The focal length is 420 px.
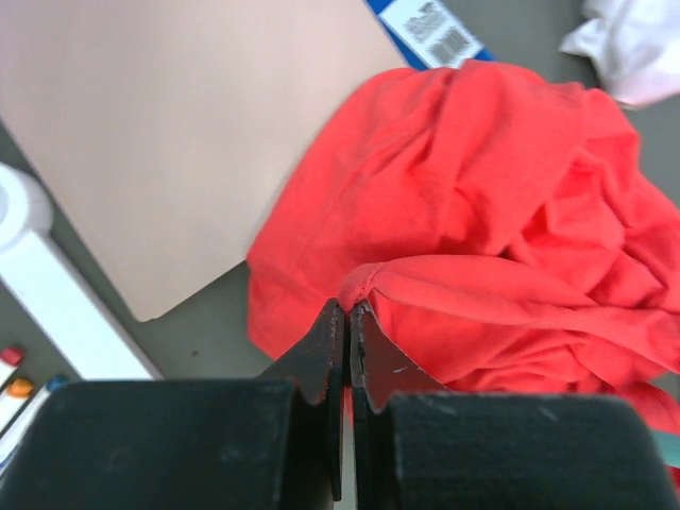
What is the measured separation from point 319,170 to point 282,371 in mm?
180

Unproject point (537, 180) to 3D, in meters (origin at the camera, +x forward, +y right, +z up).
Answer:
(0.222, 0.103, 0.041)

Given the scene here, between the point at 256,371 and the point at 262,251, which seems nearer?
the point at 262,251

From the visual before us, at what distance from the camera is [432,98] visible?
0.763ft

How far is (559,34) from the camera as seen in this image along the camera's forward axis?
346 millimetres

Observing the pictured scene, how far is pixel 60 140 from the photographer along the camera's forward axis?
0.843 ft

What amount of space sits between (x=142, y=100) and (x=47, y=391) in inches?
7.34

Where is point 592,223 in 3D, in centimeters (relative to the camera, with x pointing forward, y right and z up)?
(26.2, 15.7, 2.0)

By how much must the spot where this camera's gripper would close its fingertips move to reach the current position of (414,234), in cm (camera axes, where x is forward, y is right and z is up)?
(7.2, 3.6, 3.0)

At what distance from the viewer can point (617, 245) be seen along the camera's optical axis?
284 mm

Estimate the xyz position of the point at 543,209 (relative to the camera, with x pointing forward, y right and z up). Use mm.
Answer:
(250, 120, 28)

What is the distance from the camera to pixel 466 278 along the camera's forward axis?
0.214 m

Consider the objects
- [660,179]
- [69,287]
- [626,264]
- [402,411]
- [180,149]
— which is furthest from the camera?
[660,179]

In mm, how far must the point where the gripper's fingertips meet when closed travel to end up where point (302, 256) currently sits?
95

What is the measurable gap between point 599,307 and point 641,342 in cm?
4.4

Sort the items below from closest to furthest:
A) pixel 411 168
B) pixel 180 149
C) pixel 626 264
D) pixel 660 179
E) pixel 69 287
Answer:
pixel 411 168 < pixel 69 287 < pixel 180 149 < pixel 626 264 < pixel 660 179

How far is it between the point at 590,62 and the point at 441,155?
23.5 centimetres

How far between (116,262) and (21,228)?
0.051m

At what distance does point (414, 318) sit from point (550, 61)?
260 millimetres

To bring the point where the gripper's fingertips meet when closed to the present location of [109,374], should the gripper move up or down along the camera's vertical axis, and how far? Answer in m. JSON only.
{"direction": "down", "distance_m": 0.050}

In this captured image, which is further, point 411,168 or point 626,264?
point 626,264

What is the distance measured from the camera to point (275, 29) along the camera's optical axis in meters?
0.270

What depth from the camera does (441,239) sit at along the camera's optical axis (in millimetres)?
228

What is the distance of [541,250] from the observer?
26.9 cm

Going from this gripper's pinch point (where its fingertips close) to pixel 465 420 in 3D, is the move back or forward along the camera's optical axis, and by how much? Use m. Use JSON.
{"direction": "back", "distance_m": 0.117}

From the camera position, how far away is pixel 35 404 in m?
0.241
